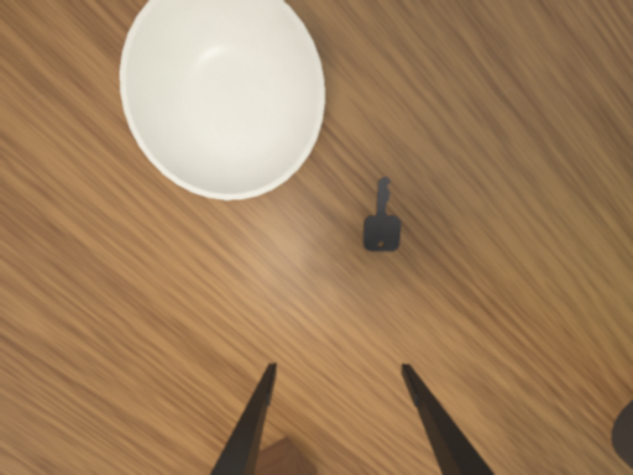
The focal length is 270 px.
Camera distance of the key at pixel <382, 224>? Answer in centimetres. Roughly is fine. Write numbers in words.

Eighteen centimetres.

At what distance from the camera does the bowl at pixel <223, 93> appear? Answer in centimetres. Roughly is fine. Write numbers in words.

Seventeen centimetres.

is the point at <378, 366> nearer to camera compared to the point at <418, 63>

No.

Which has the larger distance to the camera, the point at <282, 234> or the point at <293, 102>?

The point at <282, 234>.

